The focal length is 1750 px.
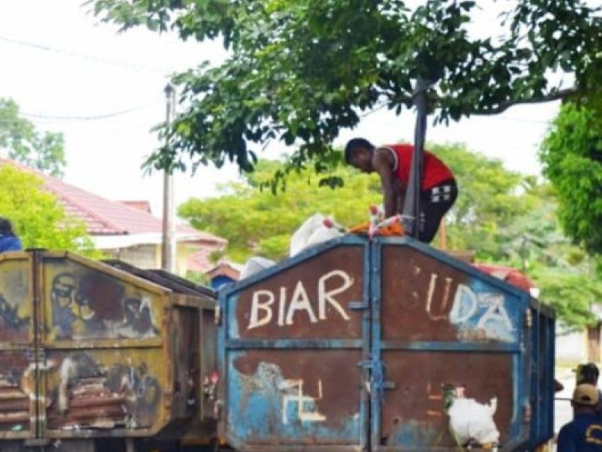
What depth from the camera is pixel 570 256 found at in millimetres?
75475

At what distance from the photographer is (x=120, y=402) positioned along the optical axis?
11980 mm

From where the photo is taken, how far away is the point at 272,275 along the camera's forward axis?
10929mm

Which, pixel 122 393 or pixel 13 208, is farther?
pixel 13 208

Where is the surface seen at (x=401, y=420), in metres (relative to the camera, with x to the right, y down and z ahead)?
(0.62, 1.20, 10.79)

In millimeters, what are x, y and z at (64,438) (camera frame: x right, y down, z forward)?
(-1623, 1460, 12058)

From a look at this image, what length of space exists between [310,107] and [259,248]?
4282 centimetres

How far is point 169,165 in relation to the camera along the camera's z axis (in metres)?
16.1

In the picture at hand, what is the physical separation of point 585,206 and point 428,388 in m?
22.0

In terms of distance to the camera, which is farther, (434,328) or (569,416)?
(569,416)

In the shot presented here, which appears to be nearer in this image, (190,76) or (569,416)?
(190,76)

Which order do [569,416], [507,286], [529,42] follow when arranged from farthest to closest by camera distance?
[569,416], [529,42], [507,286]

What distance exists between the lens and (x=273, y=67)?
15.1 m

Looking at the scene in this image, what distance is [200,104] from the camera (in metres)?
15.9

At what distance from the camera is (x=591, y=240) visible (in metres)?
32.6

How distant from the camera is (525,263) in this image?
7435cm

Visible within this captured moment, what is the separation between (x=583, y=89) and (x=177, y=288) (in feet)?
11.6

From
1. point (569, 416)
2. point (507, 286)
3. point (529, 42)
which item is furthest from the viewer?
point (569, 416)

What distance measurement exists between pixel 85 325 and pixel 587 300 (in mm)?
68665

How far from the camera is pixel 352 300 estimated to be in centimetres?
1084

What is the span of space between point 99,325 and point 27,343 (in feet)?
1.69

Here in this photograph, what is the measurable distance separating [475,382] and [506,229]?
63.3 m

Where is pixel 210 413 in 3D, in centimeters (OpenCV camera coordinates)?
(-67, 138, 1290)
